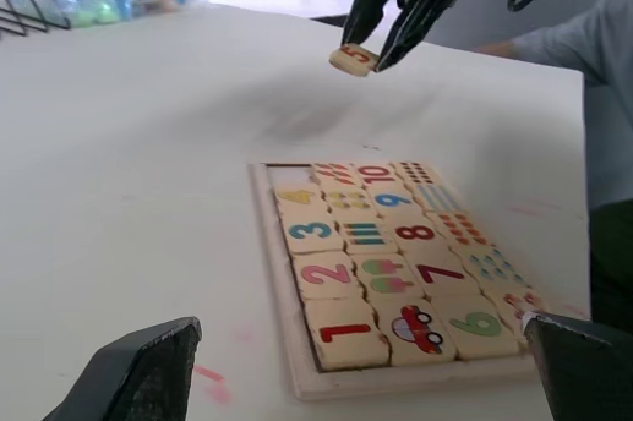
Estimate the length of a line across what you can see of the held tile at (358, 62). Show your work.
Physical size: about 3.0 cm
Opposite edges: (335, 50), (373, 70)
Size in pixels = sqrt((373 - 335)^2 + (70 - 50)^2) = 43 px
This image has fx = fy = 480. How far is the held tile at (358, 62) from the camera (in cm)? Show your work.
Depth = focal length * physical size / size in pixels = 480 * 3.0 / 43 = 33.5 cm
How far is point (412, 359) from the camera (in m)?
0.182
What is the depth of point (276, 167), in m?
0.319
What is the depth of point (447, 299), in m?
0.214
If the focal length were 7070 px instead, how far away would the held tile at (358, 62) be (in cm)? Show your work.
Depth = focal length * physical size / size in pixels = 7070 * 3.0 / 43 = 493.3 cm
